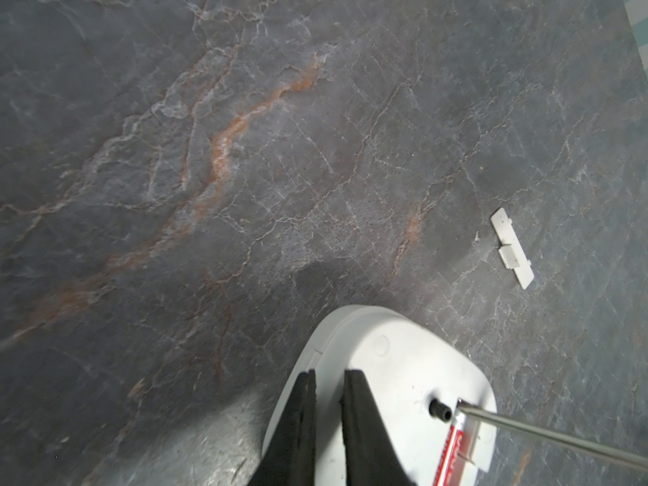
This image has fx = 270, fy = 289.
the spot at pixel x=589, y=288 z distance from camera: 23.5cm
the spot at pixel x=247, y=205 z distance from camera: 12.7cm
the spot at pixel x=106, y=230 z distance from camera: 10.5cm
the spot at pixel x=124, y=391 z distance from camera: 10.4cm
